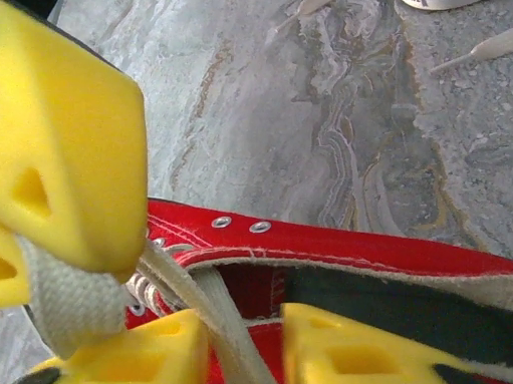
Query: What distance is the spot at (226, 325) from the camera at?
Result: 10.1 cm
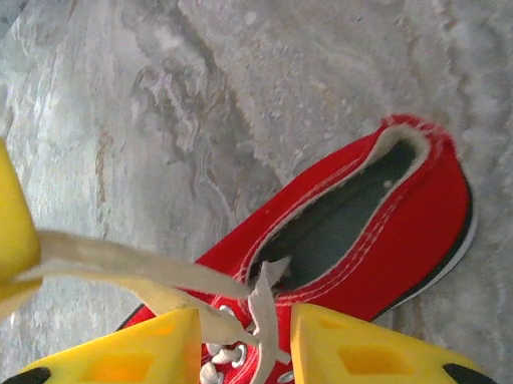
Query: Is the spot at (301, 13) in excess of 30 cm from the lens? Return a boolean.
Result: false
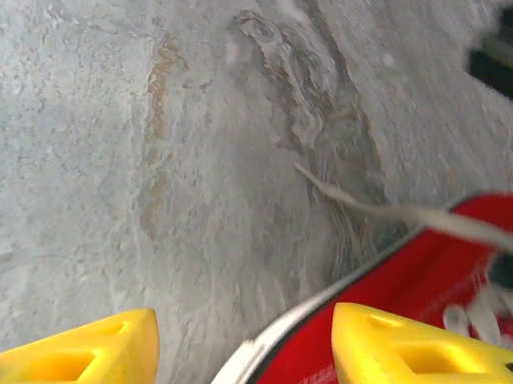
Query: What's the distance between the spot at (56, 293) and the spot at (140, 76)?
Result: 12.2 cm
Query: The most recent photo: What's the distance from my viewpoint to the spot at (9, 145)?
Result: 18.5 cm
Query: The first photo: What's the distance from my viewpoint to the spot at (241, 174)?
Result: 21.9 cm
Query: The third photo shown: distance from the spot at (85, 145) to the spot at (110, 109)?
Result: 2.5 cm
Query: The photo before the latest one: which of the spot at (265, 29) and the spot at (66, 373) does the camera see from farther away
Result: the spot at (265, 29)
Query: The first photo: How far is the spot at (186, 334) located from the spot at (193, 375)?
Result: 1.2 cm
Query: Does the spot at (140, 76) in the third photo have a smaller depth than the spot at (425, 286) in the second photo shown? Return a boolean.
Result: false
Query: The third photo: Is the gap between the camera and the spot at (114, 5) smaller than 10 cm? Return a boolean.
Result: false
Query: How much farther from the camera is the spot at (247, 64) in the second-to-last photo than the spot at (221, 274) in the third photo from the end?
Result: 13.2 cm
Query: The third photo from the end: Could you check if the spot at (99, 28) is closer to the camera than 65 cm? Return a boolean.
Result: true
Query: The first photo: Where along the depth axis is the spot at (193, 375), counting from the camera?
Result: 8.3 cm
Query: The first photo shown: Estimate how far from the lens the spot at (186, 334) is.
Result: 7.7 cm
